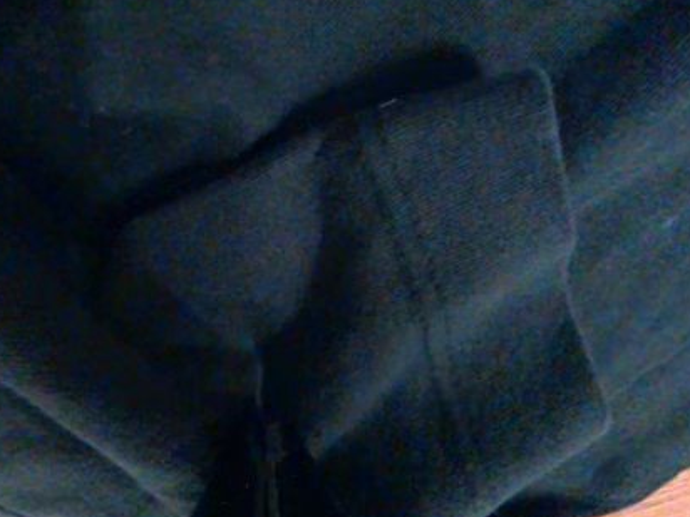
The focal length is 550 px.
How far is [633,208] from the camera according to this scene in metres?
0.101

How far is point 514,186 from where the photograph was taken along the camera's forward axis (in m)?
0.085

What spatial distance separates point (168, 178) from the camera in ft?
0.264

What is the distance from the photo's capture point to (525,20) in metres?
0.081

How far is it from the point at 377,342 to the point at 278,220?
0.083 feet

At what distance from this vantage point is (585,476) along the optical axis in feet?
0.453

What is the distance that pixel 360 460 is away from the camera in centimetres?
9.7

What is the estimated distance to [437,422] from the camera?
0.096 m

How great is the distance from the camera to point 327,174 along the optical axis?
0.268ft

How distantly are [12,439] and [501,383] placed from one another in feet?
0.284

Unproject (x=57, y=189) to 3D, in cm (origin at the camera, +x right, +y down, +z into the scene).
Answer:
(-4.4, -1.0, 7.8)

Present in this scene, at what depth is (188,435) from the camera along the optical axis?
88 millimetres

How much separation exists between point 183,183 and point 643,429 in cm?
11.6

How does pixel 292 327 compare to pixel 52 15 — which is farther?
pixel 292 327

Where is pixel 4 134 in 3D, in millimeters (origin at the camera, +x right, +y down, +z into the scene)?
(-49, -18, 72)

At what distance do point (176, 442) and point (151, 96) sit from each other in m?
0.055

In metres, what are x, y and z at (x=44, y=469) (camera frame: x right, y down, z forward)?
(-0.055, 0.039, 0.093)

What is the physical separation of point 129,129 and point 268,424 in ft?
0.171

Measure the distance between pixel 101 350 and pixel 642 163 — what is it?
0.305ft

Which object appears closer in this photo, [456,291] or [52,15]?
[52,15]
